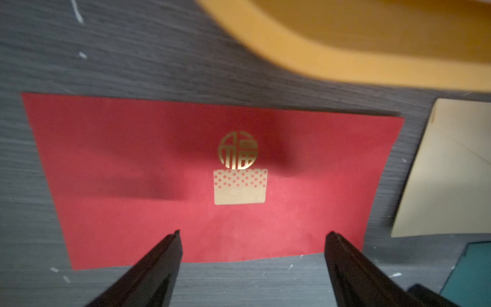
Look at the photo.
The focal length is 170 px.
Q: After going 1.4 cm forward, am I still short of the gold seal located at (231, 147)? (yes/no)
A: Yes
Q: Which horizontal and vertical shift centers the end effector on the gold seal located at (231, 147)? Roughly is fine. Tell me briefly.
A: 1 cm to the left and 4 cm up, roughly.
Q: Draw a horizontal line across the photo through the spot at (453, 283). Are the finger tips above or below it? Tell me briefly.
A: In the photo, the finger tips are above the spot at (453, 283).
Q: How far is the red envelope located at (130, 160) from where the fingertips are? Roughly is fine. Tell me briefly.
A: It measures 8 cm.
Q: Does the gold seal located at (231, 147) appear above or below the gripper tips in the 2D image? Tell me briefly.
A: The gold seal located at (231, 147) appears above the gripper tips in the 2D image.
